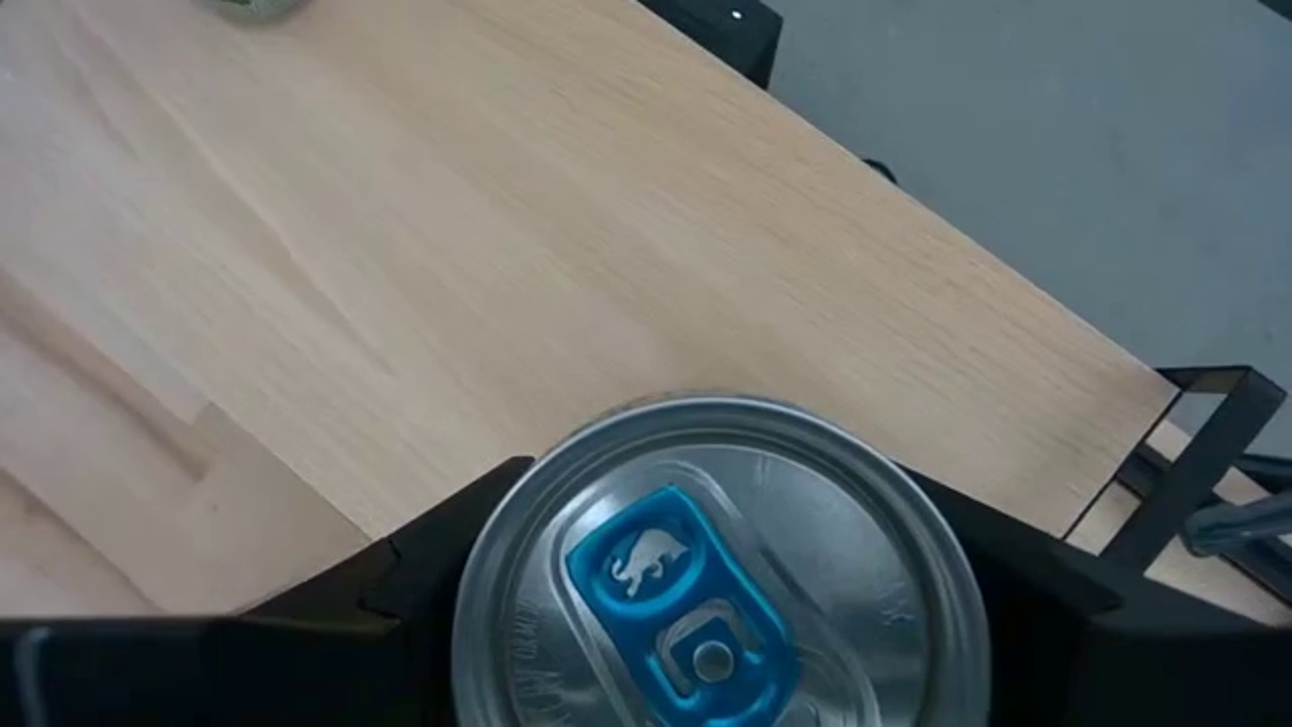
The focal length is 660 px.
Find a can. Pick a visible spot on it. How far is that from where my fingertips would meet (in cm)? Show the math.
Where the fingertips would meet: pixel (705, 481), depth ≈ 10.9 cm
Can: pixel (719, 576), depth ≈ 7.3 cm
Forward = object depth − fingertip depth = 7.3 − 10.9 = -3.6 cm
Right of the fingertips ≈ -0.2 cm
Down from the fingertips ≈ 0.5 cm
Straight-line distance = √(forward² + right² + down²) = √((-3.6)² + (-0.2)² + 0.5²) = 3.6 cm
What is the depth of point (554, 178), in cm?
21.8
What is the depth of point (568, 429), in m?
0.21
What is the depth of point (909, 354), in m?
0.20
